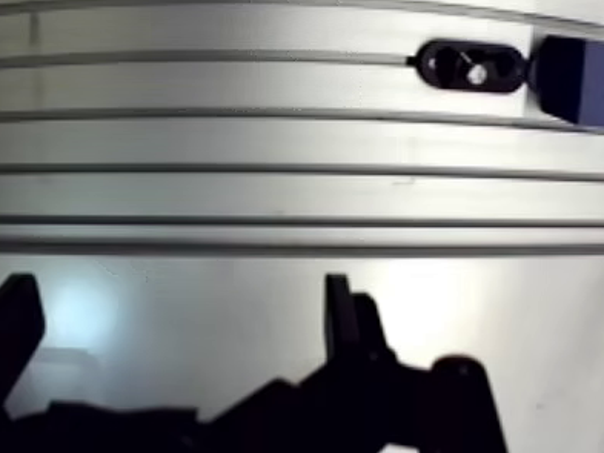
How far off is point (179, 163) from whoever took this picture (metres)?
0.518
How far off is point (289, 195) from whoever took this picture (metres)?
0.532
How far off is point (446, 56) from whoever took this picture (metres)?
0.489
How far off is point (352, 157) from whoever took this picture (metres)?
0.525
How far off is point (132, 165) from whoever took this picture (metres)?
0.515
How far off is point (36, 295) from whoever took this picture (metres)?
0.162
